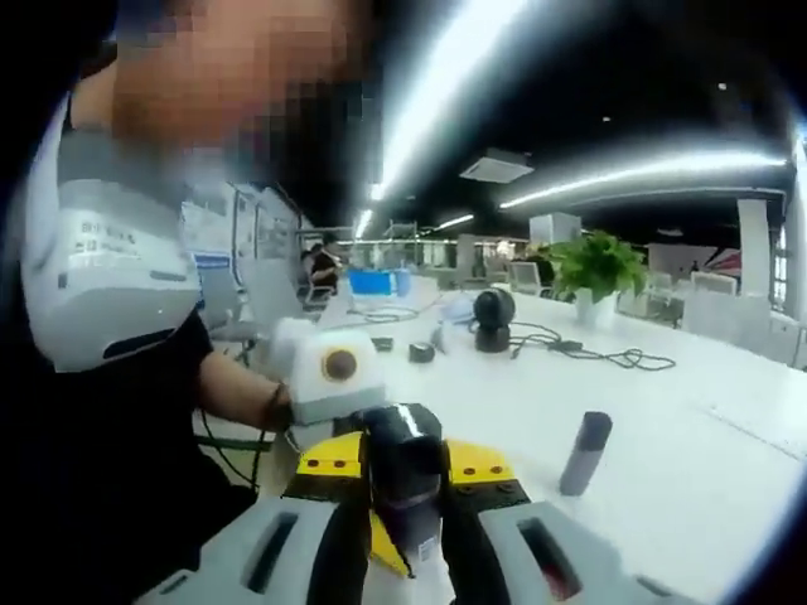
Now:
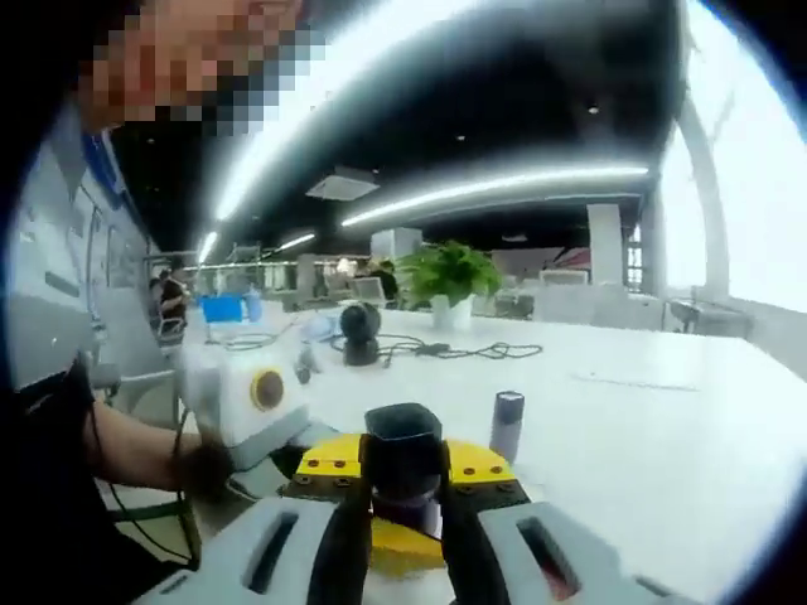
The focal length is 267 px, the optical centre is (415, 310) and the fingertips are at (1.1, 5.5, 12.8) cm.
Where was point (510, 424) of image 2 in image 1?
[591, 451]
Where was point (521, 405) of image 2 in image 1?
[607, 431]
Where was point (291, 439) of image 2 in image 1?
[356, 412]
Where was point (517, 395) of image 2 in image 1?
[605, 418]
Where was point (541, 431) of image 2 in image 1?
[630, 466]
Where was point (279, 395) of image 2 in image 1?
[351, 371]
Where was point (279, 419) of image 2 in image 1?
[347, 392]
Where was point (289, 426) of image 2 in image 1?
[356, 401]
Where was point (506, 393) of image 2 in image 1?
[594, 414]
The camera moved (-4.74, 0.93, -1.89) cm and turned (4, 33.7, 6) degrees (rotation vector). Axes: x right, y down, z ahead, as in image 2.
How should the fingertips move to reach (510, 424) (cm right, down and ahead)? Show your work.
In image 1: (591, 451)
Lens distortion: too large to triangulate
Estimated depth ~ 22.4 cm
Right of the camera ~ 8.8 cm
Down from the camera ~ 10.6 cm
Offset = (right, down, depth) - fingertips = (8.8, 10.6, 22.4) - (1.1, 5.5, 12.8) = (7.7, 5.1, 9.6) cm
Between the fingers? no
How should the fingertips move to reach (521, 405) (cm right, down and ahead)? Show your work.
In image 1: (607, 431)
Lens distortion: too large to triangulate
Estimated depth ~ 22.5 cm
Right of the camera ~ 9.9 cm
Down from the camera ~ 8.8 cm
Offset = (right, down, depth) - fingertips = (9.9, 8.8, 22.5) - (1.1, 5.5, 12.8) = (8.8, 3.3, 9.7) cm
Between the fingers? no
